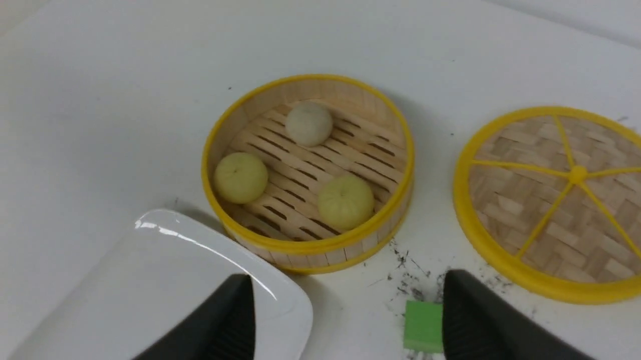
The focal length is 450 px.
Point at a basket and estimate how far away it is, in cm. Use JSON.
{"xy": [311, 245], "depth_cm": 40.8}
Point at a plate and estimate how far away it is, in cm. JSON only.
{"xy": [166, 280], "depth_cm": 47.3}
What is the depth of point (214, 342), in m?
0.085
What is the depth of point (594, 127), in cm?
48.4
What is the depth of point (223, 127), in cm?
50.5
